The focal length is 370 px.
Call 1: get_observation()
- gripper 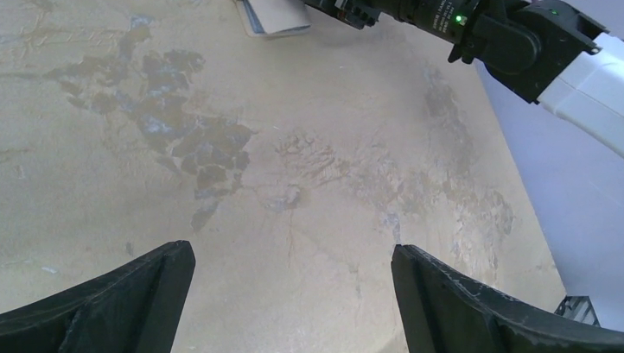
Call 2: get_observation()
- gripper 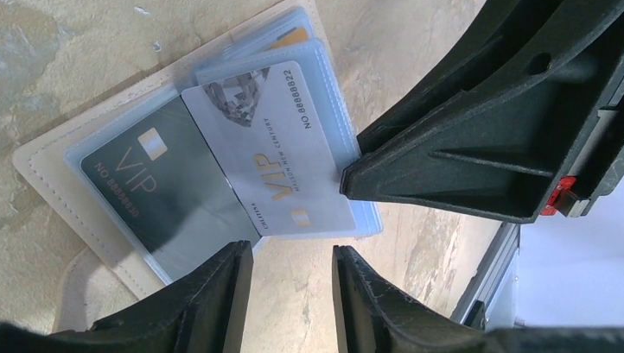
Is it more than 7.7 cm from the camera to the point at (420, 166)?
Yes.

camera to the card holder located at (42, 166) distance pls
Approximately 12.7 cm.

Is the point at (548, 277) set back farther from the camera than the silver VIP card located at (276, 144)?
Yes.

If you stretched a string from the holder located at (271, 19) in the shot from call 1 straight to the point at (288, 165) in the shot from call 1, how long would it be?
Approximately 16.1 cm.

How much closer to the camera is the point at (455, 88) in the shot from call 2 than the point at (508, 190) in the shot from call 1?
48.3 cm.

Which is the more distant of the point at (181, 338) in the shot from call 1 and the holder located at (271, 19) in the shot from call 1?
The holder located at (271, 19) in the shot from call 1.

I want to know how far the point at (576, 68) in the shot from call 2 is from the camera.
Approximately 12.8 cm.

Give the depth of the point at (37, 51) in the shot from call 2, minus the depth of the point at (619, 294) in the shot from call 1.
-52.4 cm.

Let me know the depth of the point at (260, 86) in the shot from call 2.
Approximately 14.2 cm.

